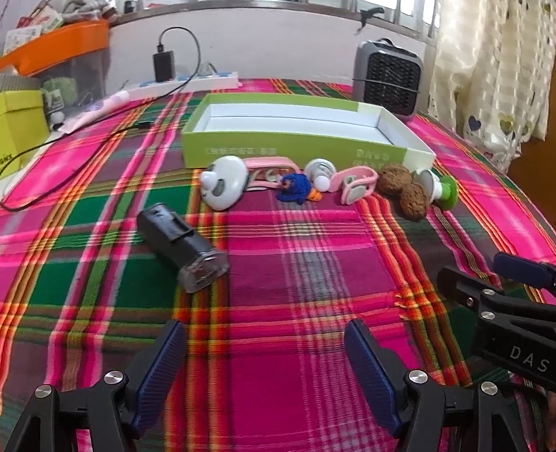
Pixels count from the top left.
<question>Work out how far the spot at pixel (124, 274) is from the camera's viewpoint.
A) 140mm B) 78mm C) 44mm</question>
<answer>A</answer>
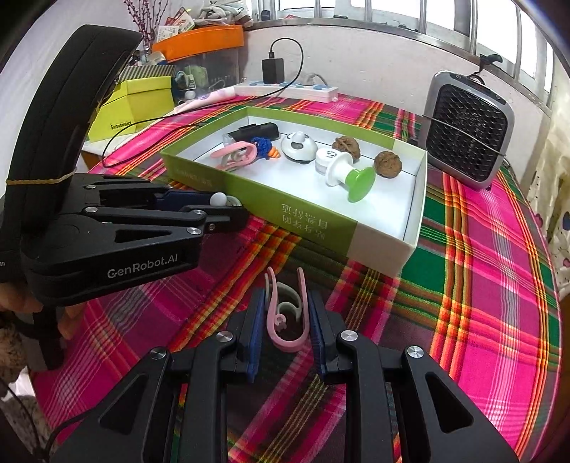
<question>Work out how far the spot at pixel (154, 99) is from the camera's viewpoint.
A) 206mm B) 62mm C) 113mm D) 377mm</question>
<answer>D</answer>
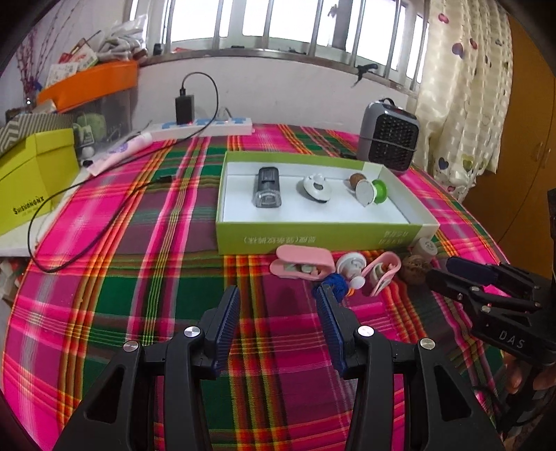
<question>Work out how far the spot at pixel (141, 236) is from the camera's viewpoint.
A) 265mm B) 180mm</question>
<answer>B</answer>
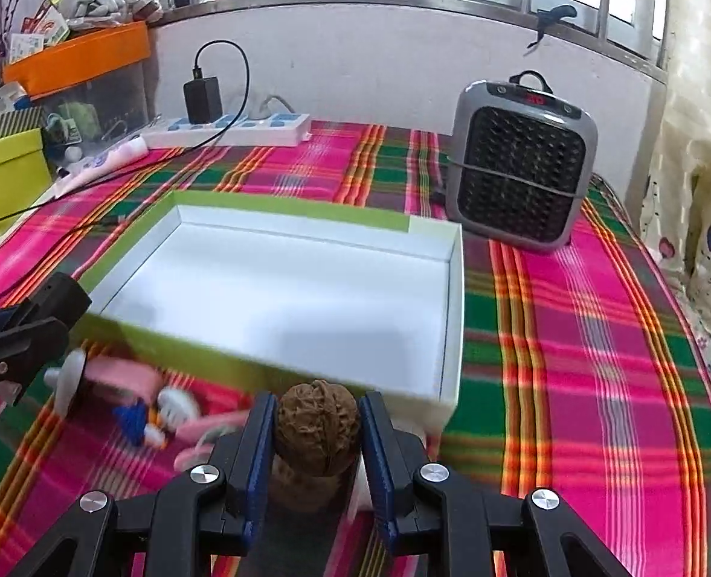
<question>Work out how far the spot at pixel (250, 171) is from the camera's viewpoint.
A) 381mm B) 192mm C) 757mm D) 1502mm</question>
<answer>A</answer>
